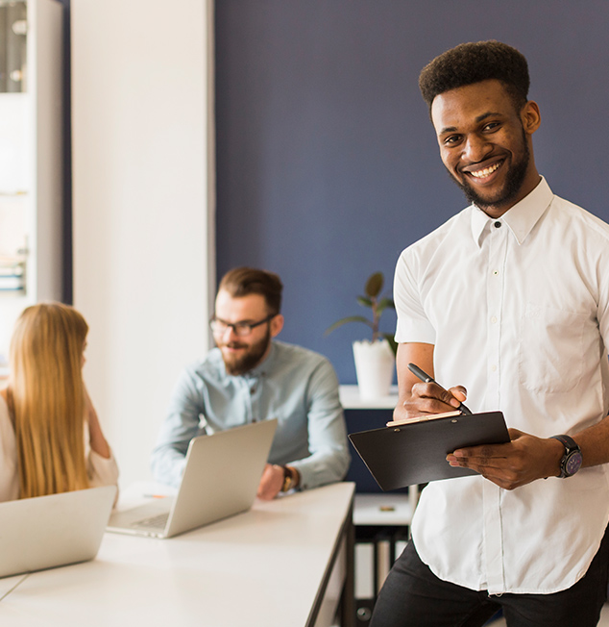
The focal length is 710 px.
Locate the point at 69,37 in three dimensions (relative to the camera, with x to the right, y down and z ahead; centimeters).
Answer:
(-114, -133, 346)

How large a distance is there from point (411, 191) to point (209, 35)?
118 centimetres

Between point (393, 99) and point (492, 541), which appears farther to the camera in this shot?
point (393, 99)

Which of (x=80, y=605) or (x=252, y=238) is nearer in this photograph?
(x=80, y=605)

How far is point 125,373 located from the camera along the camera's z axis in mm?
3312

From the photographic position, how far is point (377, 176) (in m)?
3.33

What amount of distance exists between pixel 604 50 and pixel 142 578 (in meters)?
2.92

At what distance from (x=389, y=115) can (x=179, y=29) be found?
1.03 m

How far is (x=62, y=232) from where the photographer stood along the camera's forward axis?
3.50 meters

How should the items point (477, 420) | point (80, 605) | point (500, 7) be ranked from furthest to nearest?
point (500, 7) → point (80, 605) → point (477, 420)

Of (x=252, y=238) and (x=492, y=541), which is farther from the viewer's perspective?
(x=252, y=238)

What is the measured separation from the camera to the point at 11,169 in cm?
339

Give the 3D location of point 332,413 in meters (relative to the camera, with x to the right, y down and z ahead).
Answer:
(0.10, 0.34, 2.41)

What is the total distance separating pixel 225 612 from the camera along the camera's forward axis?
1284mm

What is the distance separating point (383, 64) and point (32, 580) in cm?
268

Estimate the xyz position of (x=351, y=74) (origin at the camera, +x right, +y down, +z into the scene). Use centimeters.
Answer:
(22, -111, 333)

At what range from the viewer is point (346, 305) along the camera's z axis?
3379 millimetres

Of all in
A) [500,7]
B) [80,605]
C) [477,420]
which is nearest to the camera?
[477,420]

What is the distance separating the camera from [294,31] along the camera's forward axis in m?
3.34

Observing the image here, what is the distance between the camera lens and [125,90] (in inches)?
129

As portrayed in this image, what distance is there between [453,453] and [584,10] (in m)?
2.73

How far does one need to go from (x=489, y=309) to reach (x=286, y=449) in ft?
4.31

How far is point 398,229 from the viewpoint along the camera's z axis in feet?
10.9
